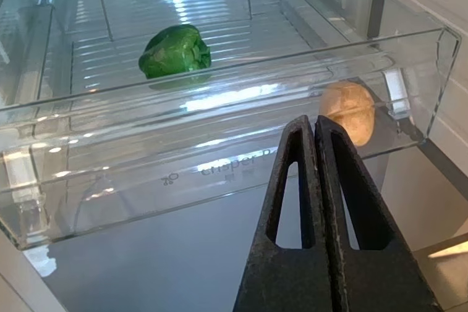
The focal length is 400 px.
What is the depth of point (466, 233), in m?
1.289
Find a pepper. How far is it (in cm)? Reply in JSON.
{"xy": [174, 52], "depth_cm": 50.7}
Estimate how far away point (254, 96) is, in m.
0.367
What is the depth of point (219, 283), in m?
0.804
